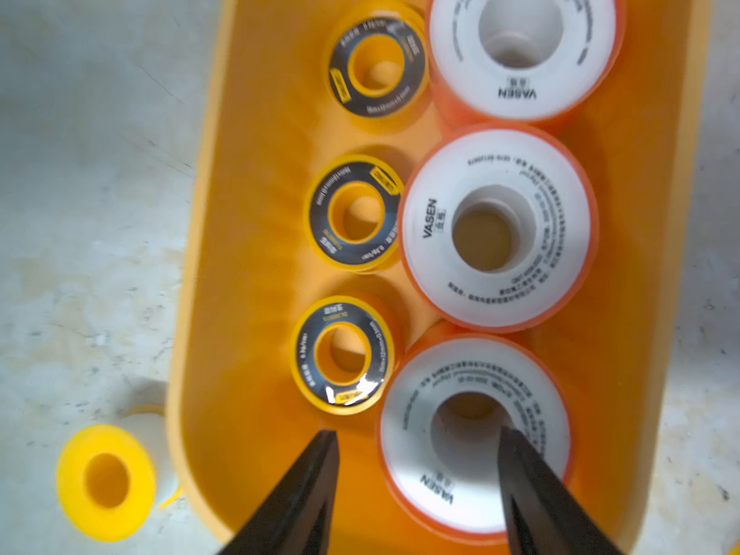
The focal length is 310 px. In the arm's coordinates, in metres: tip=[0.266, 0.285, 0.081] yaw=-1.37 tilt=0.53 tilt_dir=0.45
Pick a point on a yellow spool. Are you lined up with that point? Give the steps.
Yellow spool: at (341, 390)
Going straight down, the gripper lands at: (413, 428)
Error right in the picture ≈ -0.039 m
Error up in the picture ≈ 0.001 m
Picture right, in the arm's axes = (cos(yaw), sin(yaw)) = (cos(-1.37), sin(-1.37)) = (0.199, -0.980)
Picture up, in the arm's axes = (-sin(yaw), cos(yaw)) = (0.980, 0.199)
Move = error right × picture right + error up × picture up = -0.039 × (0.199, -0.980) + 0.001 × (0.980, 0.199) = (-0.007, 0.038) m
Goal = tip + move = (0.266, 0.285) + (-0.007, 0.038) = (0.259, 0.323) m
Distance to move = √((-0.007)² + 0.038²) = 0.039 m
Lined up (within 0.02 m)? 0.039 ≥ 0.02, so no
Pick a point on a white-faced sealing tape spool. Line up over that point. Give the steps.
White-faced sealing tape spool: at (501, 170)
Going straight down, the gripper lands at: (413, 428)
Error right in the picture ≈ 0.030 m
Error up in the picture ≈ 0.085 m
Picture right, in the arm's axes = (cos(yaw), sin(yaw)) = (cos(-1.37), sin(-1.37)) = (0.199, -0.980)
Picture up, in the arm's axes = (-sin(yaw), cos(yaw)) = (0.980, 0.199)
Move = error right × picture right + error up × picture up = 0.030 × (0.199, -0.980) + 0.085 × (0.980, 0.199) = (0.089, -0.012) m
Goal = tip + move = (0.266, 0.285) + (0.089, -0.012) = (0.355, 0.273) m
Distance to move = √(0.089² + (-0.012)²) = 0.090 m
Lined up already (within 0.02 m)? 0.090 ≥ 0.02, so no
